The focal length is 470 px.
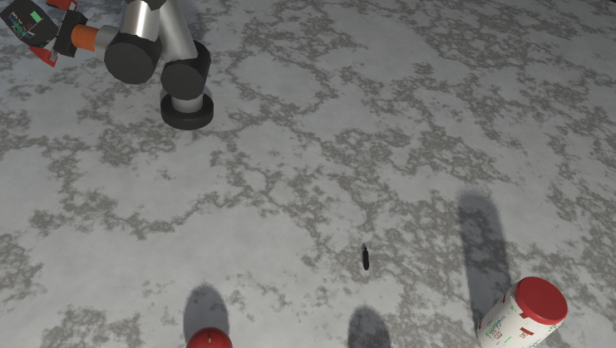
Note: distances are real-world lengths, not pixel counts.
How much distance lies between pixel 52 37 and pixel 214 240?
575 mm

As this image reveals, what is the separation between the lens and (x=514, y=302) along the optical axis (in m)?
0.76

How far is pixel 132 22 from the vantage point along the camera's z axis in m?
0.90

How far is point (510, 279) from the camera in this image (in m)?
0.96

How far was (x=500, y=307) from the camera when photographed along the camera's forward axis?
0.79 meters

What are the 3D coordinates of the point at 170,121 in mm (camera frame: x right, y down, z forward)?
(-324, -123, 1097)

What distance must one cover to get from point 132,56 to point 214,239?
39.2cm

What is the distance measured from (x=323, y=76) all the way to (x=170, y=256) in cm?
73.3

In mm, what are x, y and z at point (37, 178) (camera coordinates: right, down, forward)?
(-549, 10, 937)

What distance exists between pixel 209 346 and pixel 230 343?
0.125 ft

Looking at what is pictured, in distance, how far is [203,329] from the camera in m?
0.72

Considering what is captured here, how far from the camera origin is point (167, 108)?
110.3cm

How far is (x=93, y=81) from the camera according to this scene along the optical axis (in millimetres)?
1181

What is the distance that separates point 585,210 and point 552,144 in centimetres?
24.3

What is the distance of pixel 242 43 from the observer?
1425mm

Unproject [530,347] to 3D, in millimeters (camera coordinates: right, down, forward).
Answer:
(367, 287, 786)

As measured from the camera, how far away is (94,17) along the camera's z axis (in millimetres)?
1394
